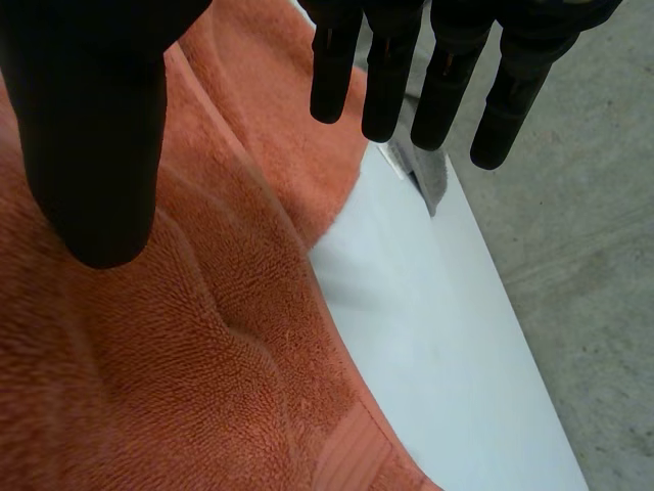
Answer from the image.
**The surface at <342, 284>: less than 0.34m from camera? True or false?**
True.

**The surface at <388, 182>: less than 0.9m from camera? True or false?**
True.

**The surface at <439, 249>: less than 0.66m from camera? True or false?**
True.

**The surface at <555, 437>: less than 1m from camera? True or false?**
True.

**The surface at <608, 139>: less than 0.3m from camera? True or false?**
False.

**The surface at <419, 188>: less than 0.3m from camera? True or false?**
False.

